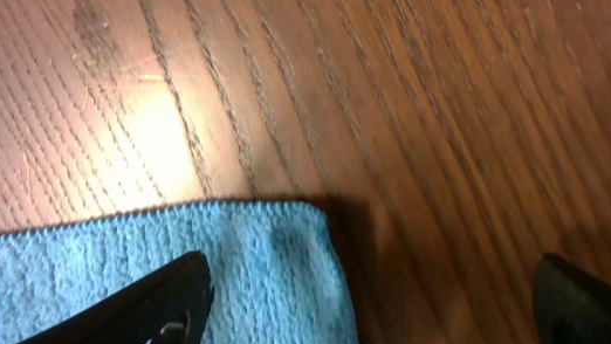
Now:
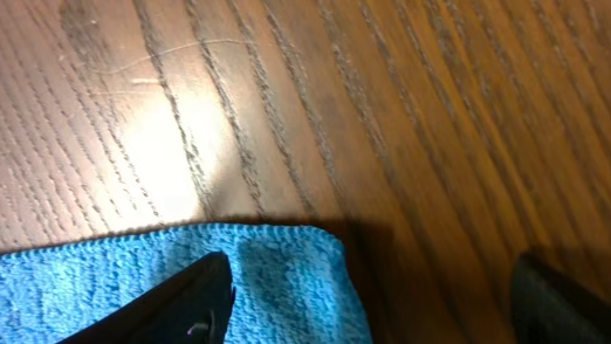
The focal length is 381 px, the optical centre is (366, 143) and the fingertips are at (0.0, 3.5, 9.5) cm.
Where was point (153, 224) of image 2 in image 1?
[158, 203]
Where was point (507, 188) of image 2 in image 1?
[464, 172]
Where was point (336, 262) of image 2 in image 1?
[321, 232]
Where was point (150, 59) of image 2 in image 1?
[156, 58]
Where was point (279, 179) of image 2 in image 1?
[270, 163]
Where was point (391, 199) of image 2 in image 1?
[367, 179]
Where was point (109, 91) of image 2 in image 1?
[118, 87]
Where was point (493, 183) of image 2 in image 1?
[452, 167]
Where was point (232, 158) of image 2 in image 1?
[229, 146]
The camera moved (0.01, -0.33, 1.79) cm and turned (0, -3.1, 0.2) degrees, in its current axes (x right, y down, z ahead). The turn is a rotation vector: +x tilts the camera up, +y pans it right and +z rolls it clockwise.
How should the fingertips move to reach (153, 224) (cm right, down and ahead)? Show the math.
Match in image 1: (158, 203)
Lens distortion: small
Without the rotation = (158, 203) rotated by (0, 3.1, -0.2) degrees = (184, 202)
Shift in x = 184 - 153 = 31 px
Pixels from centre = 184 - 366 = -182 px
Depth = (focal length * move right - pixels from centre * move ahead) / shift = (381 * 0.01 - (-182) * 1.79) / 31 = (3.81 - (-325.78)) / 31 = 329.59 / 31 = 10.6 cm
Right of the camera = (x - centre x) * depth / focal length = (153 - 366) * 10.6 / 381 = -5.9 cm
Down from the camera = (y - centre y) * depth / focal length = (224 - 143) * 10.6 / 381 = 2.3 cm
From the fingertips = (right, down, depth) - fingertips = (-5.9, 2.3, 10.6) - (0.0, 3.5, 9.5) = (-5.9, -1.2, 1.1) cm
Between the fingers? no
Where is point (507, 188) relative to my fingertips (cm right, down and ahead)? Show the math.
Match in image 1: (464, 172)
Lens distortion: small
Without the rotation = (464, 172) rotated by (0, 3.1, -0.2) degrees = (486, 172)
Shift in x = 486 - 507 = -21 px
Pixels from centre = 486 - 366 = 120 px
Depth = (focal length * move right - pixels from centre * move ahead) / shift = (381 * 0.01 - 120 * 1.79) / (-21) = (3.81 - 214.8) / (-21) = -210.99 / (-21) = 10.0 cm
Right of the camera = (x - centre x) * depth / focal length = (507 - 366) * 10.0 / 381 = 3.7 cm
Down from the camera = (y - centre y) * depth / focal length = (188 - 143) * 10.0 / 381 = 1.2 cm
From the fingertips = (right, down, depth) - fingertips = (3.7, 1.2, 10.0) - (0.0, 3.5, 9.5) = (3.7, -2.3, 0.5) cm
Between the fingers? no
